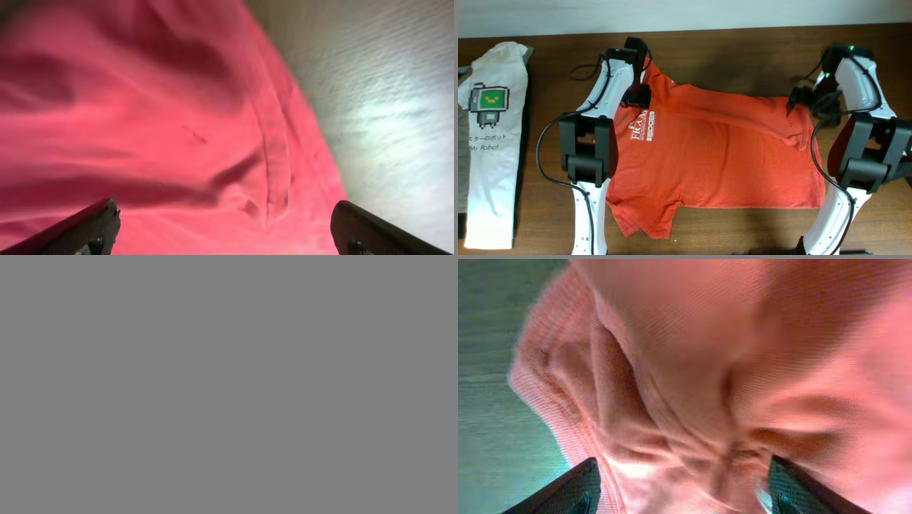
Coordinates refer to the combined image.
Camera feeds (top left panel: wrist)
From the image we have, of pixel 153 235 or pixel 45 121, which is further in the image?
pixel 153 235

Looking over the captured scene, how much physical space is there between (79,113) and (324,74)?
0.149m

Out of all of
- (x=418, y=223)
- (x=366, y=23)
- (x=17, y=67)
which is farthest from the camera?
(x=418, y=223)

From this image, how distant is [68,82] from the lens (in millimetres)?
134

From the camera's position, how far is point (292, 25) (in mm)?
110

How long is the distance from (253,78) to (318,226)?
0.148 meters

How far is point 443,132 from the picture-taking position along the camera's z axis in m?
0.138

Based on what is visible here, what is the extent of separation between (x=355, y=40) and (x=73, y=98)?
0.161m

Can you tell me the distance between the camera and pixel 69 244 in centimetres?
6.6

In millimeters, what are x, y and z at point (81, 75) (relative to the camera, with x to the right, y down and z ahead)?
(-82, -29, 131)

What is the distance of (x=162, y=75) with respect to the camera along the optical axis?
12.8cm

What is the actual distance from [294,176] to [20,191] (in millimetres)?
224

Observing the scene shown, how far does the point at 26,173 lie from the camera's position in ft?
0.590

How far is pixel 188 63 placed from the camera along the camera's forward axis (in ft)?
0.405

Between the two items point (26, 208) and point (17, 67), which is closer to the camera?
point (17, 67)

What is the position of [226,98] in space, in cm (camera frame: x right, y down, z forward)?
(0.1, -1.7, 13.4)

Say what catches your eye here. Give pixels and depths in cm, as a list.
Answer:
- fabric [142,128]: 14.9 cm

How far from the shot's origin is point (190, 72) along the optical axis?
12.6 centimetres
